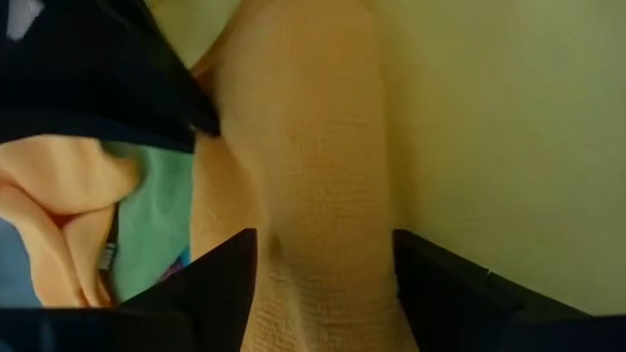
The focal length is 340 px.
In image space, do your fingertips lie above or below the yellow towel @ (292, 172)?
Below

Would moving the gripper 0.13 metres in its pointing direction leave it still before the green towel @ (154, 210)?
Nope

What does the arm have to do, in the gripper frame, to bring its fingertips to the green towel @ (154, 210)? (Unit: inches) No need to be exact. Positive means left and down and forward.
[4, 1, 4]

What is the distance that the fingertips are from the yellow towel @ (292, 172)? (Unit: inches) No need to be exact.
1

